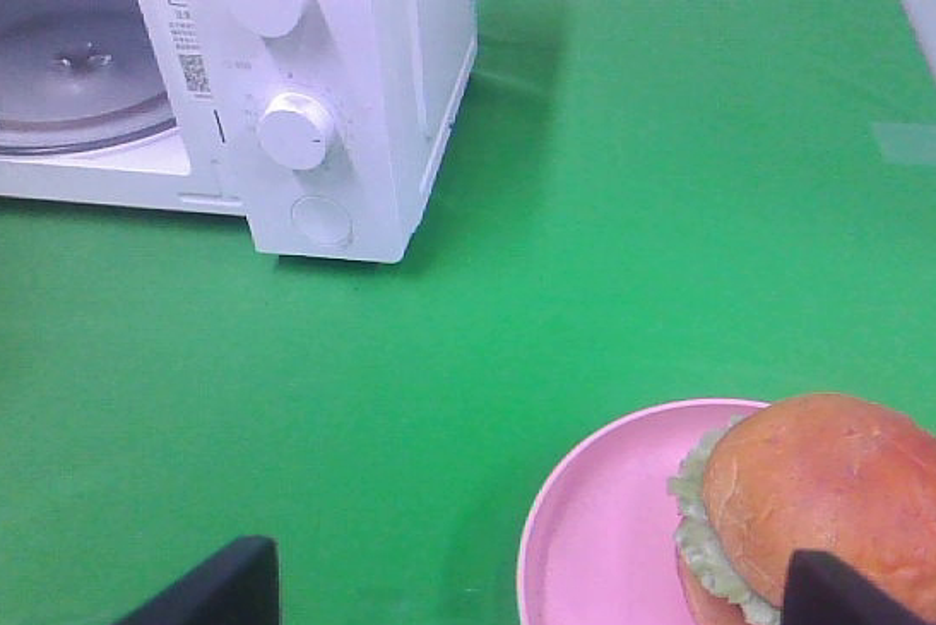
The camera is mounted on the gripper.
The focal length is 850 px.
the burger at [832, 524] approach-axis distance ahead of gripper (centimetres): 16.8
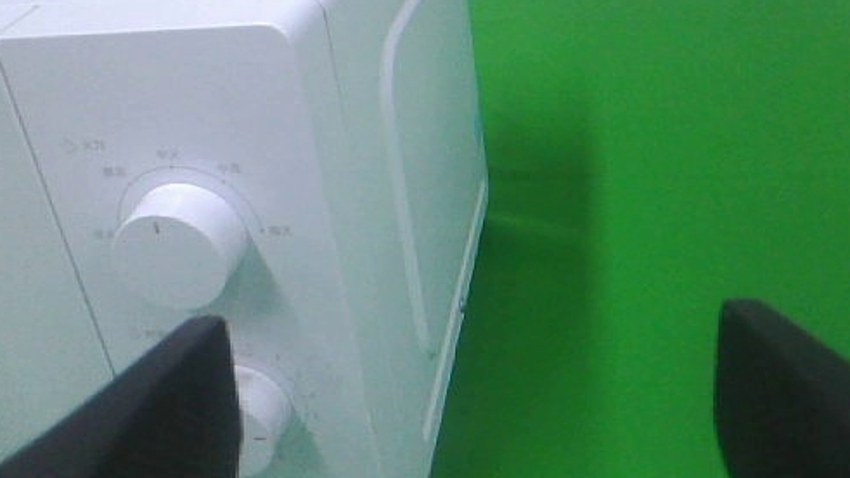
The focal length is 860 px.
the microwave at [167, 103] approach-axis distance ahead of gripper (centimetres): 14.4
